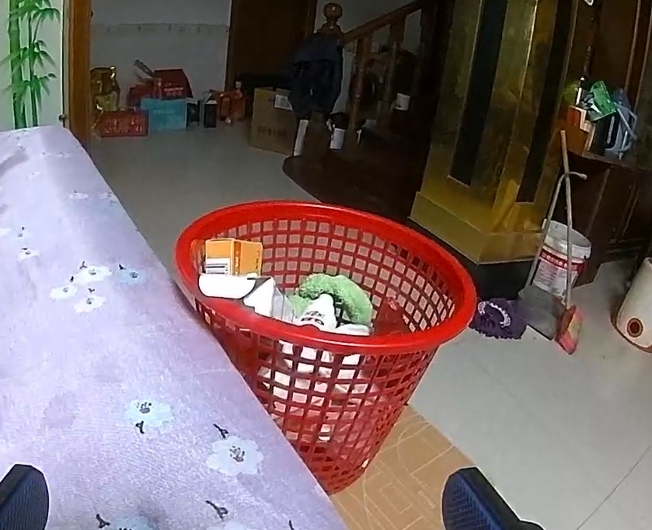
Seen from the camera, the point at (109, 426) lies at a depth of 0.187 m.
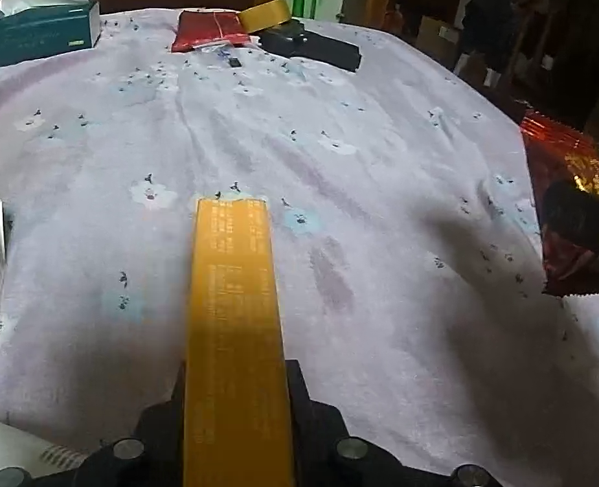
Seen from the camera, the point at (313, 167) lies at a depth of 0.247 m.
